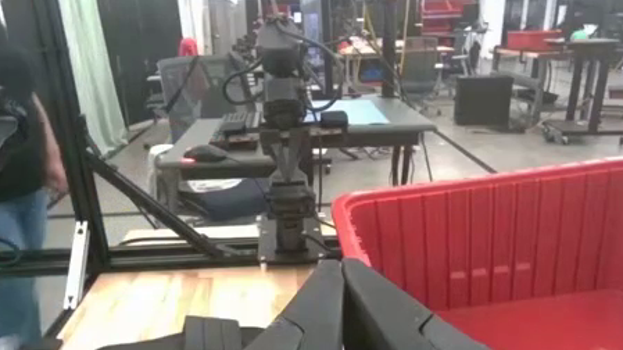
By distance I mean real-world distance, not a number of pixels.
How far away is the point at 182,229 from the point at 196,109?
138.8 centimetres

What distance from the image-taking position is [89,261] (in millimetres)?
795

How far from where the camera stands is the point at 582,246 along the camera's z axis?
65.1 centimetres

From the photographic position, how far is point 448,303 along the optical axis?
64.7 centimetres

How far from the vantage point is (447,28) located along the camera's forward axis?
17.431 feet

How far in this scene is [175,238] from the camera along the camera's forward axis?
92.1 centimetres

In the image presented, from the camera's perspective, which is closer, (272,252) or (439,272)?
(439,272)

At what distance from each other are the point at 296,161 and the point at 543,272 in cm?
39.4

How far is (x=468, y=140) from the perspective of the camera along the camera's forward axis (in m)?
4.669

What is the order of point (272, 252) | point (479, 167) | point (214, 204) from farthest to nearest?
point (479, 167) > point (214, 204) > point (272, 252)

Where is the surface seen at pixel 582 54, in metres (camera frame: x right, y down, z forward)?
(2.635, -1.166, 4.504)

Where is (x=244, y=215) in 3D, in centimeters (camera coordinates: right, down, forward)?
(-29.4, 18.1, 196.7)

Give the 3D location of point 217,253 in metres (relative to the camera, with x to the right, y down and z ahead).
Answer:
(-0.175, 0.145, 0.823)

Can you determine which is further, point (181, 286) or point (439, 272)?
point (181, 286)

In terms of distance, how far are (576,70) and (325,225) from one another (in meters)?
4.677

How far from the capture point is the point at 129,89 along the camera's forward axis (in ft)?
16.499

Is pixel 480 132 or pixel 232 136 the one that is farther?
pixel 480 132

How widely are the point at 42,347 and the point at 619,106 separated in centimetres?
589.5

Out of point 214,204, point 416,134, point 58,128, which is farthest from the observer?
point 214,204

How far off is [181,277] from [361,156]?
325.6 centimetres

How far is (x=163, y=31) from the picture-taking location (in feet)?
16.178

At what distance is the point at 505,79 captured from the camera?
4.891 m

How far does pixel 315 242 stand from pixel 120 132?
4.633 meters
